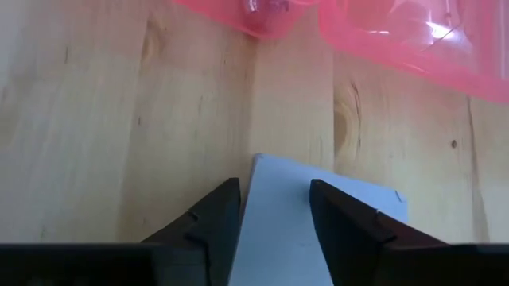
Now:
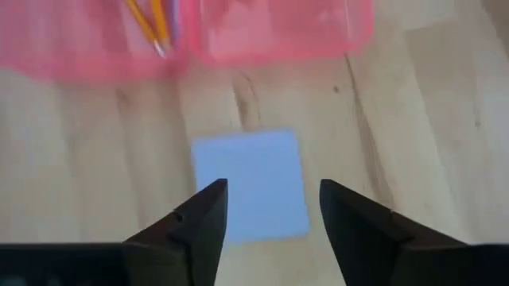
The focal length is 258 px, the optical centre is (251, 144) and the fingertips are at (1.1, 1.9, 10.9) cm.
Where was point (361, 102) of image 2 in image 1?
[478, 170]
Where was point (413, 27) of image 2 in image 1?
out of view
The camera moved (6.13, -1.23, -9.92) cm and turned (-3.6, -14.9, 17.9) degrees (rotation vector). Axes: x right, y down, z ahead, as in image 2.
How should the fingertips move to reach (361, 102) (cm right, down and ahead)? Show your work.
Match in image 1: (478, 170)
Lens distortion: small
Corrected for the turn = (478, 170) rotated by (3.6, 14.9, -17.9) degrees = (631, 51)
Parallax in x = 631 - 361 = 270 px
Pixels from centre = 631 - 251 = 380 px
Depth = (focal length * move right - pixels from centre * move ahead) / parallax = (258 * 6.13 - 380 * (-9.92)) / 270 = (1581.54 - (-3769.6)) / 270 = 5351.14 / 270 = 19.8 cm
Right of the camera = (x - centre x) * depth / focal length = (361 - 251) * 19.8 / 258 = 8.4 cm
Down from the camera = (y - centre y) * depth / focal length = (102 - 144) * 19.8 / 258 = -3.2 cm
From the fingertips = (right, down, depth) - fingertips = (8.4, -3.2, 19.8) - (1.1, 1.9, 10.9) = (7.3, -5.1, 8.9) cm
Would closing now pinch that exact spot? no
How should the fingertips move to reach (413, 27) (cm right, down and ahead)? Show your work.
Match in image 1: out of view, so can't triangulate
Depth by eye: about 20.0 cm
Right of the camera: about 12.7 cm
Down from the camera: about -9.2 cm
From the fingertips = (right, down, depth) - fingertips = (12.7, -9.2, 20.0) - (1.1, 1.9, 10.9) = (11.6, -11.1, 9.1) cm
Would closing now pinch that exact spot? no
